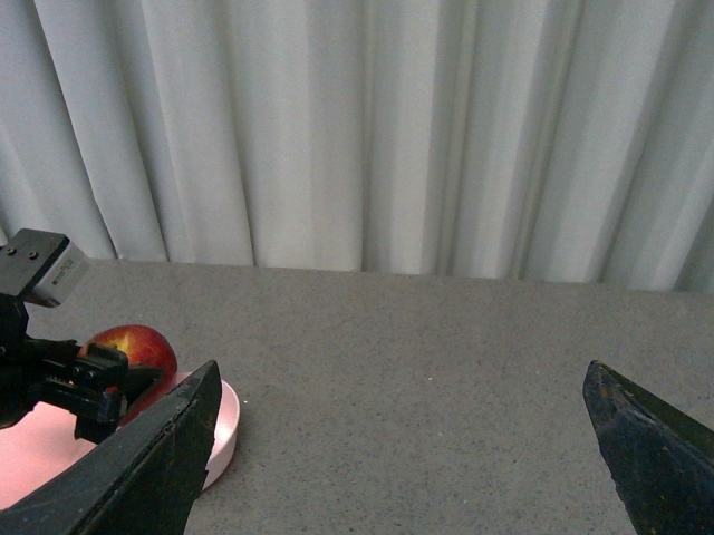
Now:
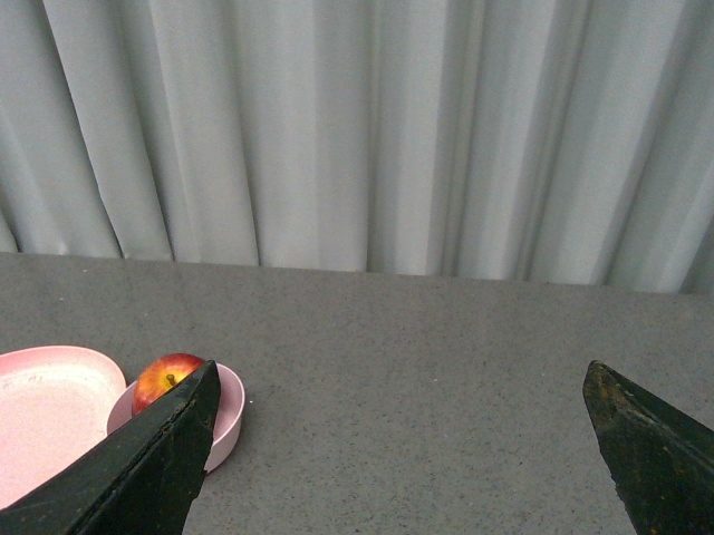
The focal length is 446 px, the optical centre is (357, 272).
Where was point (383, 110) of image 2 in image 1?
[376, 110]
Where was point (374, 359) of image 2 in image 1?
[368, 358]
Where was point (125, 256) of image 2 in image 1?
[119, 257]
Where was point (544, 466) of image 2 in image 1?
[538, 464]
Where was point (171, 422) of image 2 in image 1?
on the gripper
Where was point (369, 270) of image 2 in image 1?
[365, 269]
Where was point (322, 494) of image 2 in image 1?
[317, 493]
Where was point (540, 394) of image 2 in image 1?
[534, 392]
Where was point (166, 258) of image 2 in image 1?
[161, 258]
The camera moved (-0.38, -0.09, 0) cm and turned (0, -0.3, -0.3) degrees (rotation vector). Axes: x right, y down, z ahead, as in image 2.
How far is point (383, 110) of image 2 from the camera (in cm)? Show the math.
Same point in image 1: (376, 110)
Lens distortion: small
Corrected for the turn = (376, 110) rotated by (0, 0.3, 0.3) degrees = (379, 110)
Shift in x = 379 - 383 = -4 px, too small to triangulate
Depth ≈ 61.6 cm
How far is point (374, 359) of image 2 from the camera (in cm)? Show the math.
Same point in image 1: (368, 358)
Lens distortion: small
Corrected for the turn = (368, 358) rotated by (0, 0.3, 0.3) degrees = (370, 358)
Shift in x = 370 - 374 = -4 px, too small to triangulate
Depth ≈ 53.2 cm
